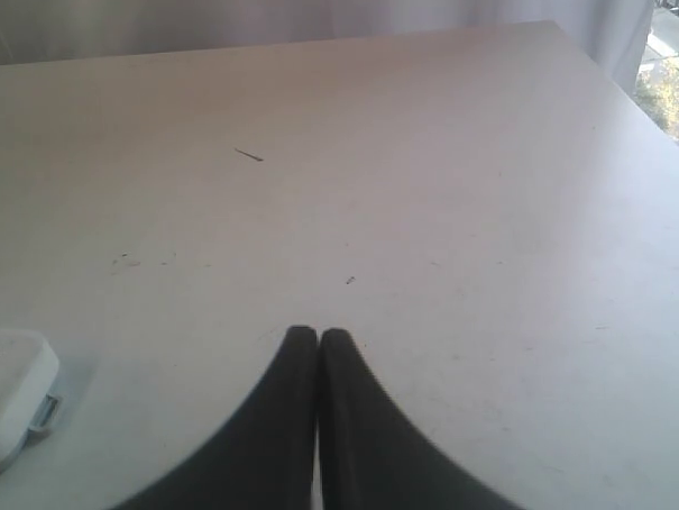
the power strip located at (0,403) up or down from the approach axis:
down
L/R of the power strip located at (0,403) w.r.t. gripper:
left
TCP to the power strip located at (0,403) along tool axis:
10.1 centimeters
